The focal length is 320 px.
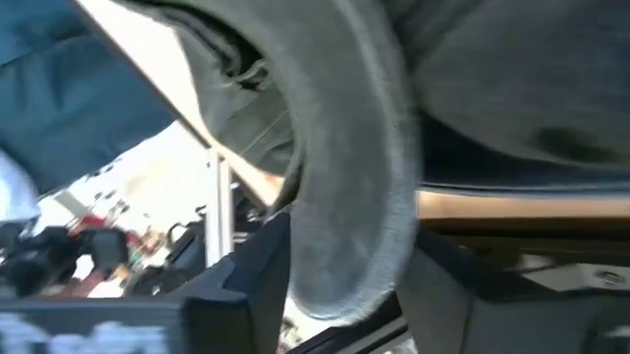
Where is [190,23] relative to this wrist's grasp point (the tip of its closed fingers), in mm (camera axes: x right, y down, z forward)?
(-65, -87, 30)

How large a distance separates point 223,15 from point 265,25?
0.036 m

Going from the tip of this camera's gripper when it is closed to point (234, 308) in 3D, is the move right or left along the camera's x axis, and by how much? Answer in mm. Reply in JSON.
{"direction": "left", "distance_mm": 23}

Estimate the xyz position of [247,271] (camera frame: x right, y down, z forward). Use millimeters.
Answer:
(-14, 19, 66)

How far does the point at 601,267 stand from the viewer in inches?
6.43

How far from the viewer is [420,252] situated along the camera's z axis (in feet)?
0.266

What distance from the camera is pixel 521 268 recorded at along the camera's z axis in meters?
0.192

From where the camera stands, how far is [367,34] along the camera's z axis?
6.9cm

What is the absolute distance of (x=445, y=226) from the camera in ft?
0.698

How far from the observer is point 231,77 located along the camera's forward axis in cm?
15.2

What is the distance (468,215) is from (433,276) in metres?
0.135

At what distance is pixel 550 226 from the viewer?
0.542 feet

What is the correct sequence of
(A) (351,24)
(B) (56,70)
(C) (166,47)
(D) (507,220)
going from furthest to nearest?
(B) (56,70) → (C) (166,47) → (D) (507,220) → (A) (351,24)

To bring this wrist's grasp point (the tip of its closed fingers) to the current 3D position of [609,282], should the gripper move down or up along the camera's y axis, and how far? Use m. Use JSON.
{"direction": "down", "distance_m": 0.037}

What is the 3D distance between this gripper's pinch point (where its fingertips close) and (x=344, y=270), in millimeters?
16

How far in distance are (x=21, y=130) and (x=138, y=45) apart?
47.7cm

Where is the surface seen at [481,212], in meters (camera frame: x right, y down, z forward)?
(0.097, 0.020, 0.184)

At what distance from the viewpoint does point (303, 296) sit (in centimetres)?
10.8

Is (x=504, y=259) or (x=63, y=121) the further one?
(x=63, y=121)

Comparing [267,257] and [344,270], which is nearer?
[267,257]

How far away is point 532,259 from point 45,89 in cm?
75.4

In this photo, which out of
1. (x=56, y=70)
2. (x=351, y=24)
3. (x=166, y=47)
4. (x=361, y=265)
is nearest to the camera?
(x=351, y=24)

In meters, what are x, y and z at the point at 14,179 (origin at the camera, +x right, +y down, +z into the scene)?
(-0.496, 0.003, 0.523)

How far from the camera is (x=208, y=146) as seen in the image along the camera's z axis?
1.055ft

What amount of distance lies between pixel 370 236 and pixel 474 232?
0.143 metres

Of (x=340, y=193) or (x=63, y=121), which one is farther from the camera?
(x=63, y=121)

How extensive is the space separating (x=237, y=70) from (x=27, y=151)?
625 millimetres
